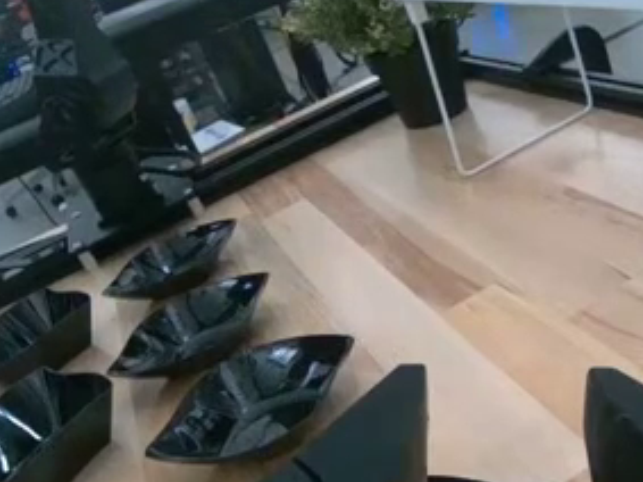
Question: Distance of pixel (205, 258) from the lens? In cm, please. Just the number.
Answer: 56.7

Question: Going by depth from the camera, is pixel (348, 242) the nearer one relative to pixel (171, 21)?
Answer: Yes.

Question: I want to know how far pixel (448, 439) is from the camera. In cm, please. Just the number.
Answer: 31.6

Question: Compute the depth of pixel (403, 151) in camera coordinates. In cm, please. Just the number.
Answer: 65.4

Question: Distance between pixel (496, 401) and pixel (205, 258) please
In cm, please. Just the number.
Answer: 29.9

